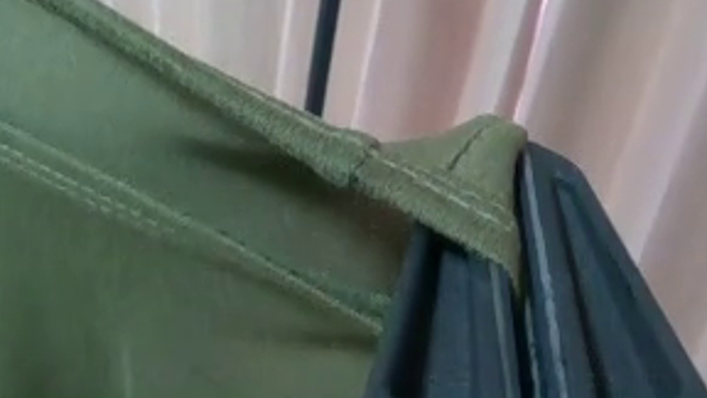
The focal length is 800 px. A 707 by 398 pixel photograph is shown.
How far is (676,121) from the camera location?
758mm

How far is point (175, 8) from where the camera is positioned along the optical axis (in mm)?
1220

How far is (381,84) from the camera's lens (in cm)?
99.8

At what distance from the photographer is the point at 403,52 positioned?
0.945 m

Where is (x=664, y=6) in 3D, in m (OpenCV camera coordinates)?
(0.292, -0.181, 0.723)

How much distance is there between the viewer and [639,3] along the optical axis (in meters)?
0.729

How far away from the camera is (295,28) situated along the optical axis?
1.062 metres

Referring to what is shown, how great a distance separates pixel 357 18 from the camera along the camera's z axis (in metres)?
1.000

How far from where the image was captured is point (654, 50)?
0.747 metres

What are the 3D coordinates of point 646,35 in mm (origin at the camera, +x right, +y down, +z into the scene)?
(282, -157, 741)

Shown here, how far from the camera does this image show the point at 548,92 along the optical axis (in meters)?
0.834
